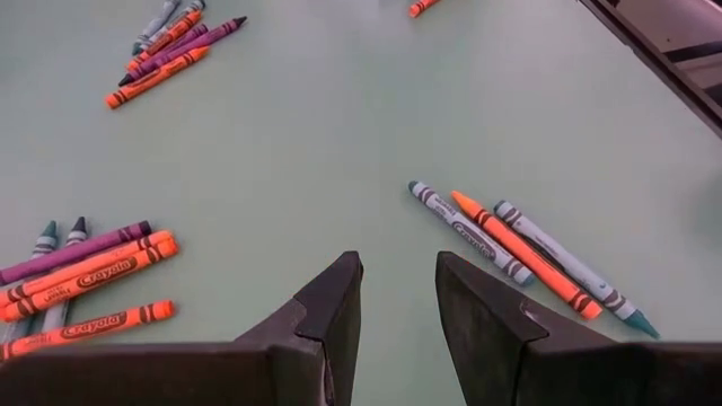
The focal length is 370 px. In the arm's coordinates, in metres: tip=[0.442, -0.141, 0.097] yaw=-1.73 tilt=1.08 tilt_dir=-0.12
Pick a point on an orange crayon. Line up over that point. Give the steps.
Orange crayon: pixel (504, 236)
Going straight down, the gripper lands at: (397, 362)
Error right in the image ≈ 0.059 m
Error up in the image ≈ 0.059 m
Image right, in the arm's axes = (cos(yaw), sin(yaw)) = (cos(-1.73), sin(-1.73)) = (-0.159, -0.987)
Image up, in the arm's axes = (-sin(yaw), cos(yaw)) = (0.987, -0.159)
Move = error right × image right + error up × image up = 0.059 × (-0.159, -0.987) + 0.059 × (0.987, -0.159) = (0.049, -0.068) m
New position = tip + move = (0.442, -0.141) + (0.049, -0.068) = (0.491, -0.209) m
Distance to move = √(0.049² + (-0.068)²) = 0.084 m
Lined up already (within 0.02 m)? 0.084 ≥ 0.02, so no
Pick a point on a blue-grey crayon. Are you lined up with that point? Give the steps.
Blue-grey crayon: pixel (480, 240)
Going straight down, the gripper lands at: (397, 362)
Error right in the image ≈ 0.047 m
Error up in the image ≈ 0.057 m
Image right, in the arm's axes = (cos(yaw), sin(yaw)) = (cos(-1.73), sin(-1.73)) = (-0.159, -0.987)
Image up, in the arm's axes = (-sin(yaw), cos(yaw)) = (0.987, -0.159)
Move = error right × image right + error up × image up = 0.047 × (-0.159, -0.987) + 0.057 × (0.987, -0.159) = (0.049, -0.055) m
New position = tip + move = (0.442, -0.141) + (0.049, -0.055) = (0.491, -0.196) m
Distance to move = √(0.049² + (-0.055)²) = 0.074 m
Lined up (within 0.02 m)? 0.074 ≥ 0.02, so no
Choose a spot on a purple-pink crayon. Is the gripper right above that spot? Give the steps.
Purple-pink crayon: pixel (231, 26)
Going straight down, the gripper lands at: (397, 362)
Error right in the image ≈ -0.134 m
Error up in the image ≈ 0.282 m
Image right, in the arm's axes = (cos(yaw), sin(yaw)) = (cos(-1.73), sin(-1.73)) = (-0.159, -0.987)
Image up, in the arm's axes = (-sin(yaw), cos(yaw)) = (0.987, -0.159)
Move = error right × image right + error up × image up = -0.134 × (-0.159, -0.987) + 0.282 × (0.987, -0.159) = (0.300, 0.087) m
New position = tip + move = (0.442, -0.141) + (0.300, 0.087) = (0.742, -0.054) m
Distance to move = √(0.300² + 0.087²) = 0.312 m
Lined up (within 0.02 m)? 0.312 ≥ 0.02, so no
